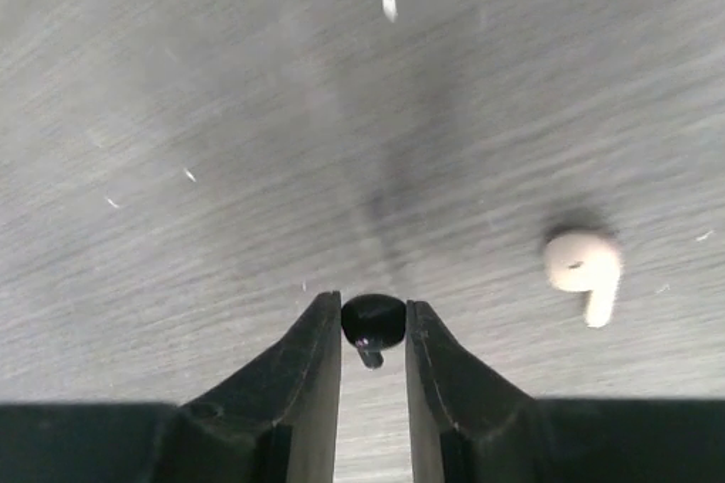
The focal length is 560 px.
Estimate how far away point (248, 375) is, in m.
0.093
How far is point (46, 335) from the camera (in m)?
0.234
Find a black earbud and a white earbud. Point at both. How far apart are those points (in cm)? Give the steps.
Black earbud: at (373, 320), depth ≈ 14.6 cm
White earbud: at (582, 257), depth ≈ 14.1 cm
Gap in the image plane ≈ 5.5 cm
Depth gap = 14.6 - 14.1 = 0.5 cm
Distance = sqrt(gap in the image plane^2 + depth gap^2) = sqrt(5.5^2 + 0.5^2) = 5.5 cm
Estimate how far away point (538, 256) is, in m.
0.154
